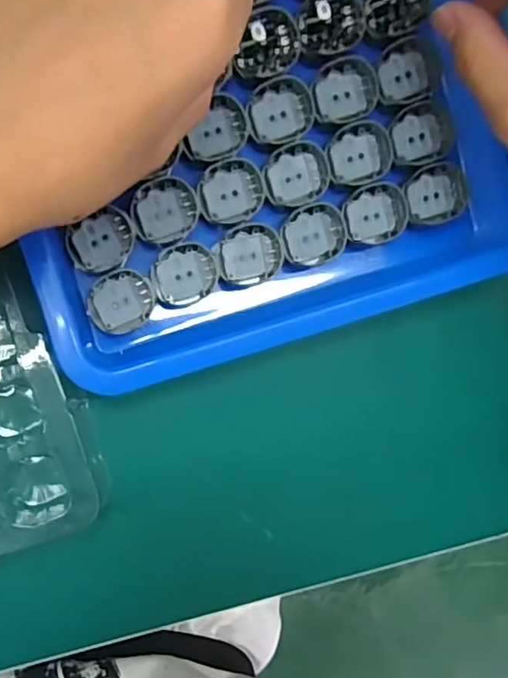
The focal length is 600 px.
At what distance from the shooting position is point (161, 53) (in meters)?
0.171

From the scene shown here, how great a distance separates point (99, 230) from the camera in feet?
0.844

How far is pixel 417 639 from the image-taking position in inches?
40.63

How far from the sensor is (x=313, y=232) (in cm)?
28.3

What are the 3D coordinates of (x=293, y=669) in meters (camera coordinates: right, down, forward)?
(0.073, 0.593, 1.021)

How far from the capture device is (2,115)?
15.9cm

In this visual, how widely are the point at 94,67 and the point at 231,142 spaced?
4.46 inches

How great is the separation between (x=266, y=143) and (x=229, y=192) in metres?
0.026

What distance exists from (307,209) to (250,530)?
0.488 feet

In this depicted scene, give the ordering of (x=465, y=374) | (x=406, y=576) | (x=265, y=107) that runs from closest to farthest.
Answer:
(x=265, y=107) < (x=465, y=374) < (x=406, y=576)

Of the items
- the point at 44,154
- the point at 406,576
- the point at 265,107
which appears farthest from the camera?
the point at 406,576

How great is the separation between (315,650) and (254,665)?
0.743 meters

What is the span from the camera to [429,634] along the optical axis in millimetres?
1032

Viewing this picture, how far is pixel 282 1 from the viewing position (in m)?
0.279

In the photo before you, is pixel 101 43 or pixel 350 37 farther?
pixel 350 37

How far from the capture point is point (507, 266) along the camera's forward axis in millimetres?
294

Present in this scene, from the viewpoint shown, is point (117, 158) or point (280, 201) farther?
point (280, 201)

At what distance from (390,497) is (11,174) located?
23.5 cm

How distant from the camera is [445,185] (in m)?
0.301

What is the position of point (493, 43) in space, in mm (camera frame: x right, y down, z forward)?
(82, -102, 250)

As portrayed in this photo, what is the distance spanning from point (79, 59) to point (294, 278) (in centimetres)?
14.8

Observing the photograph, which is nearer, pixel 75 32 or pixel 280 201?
pixel 75 32

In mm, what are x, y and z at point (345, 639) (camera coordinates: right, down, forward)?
(165, 540, 1043)
